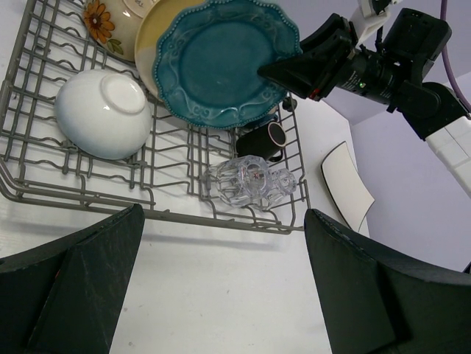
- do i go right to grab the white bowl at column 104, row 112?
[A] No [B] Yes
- A
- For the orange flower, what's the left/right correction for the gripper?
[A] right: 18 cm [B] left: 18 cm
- B
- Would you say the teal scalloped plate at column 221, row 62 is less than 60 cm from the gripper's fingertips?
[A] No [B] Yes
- B
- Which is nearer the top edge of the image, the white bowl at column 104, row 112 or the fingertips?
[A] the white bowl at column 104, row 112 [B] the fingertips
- A
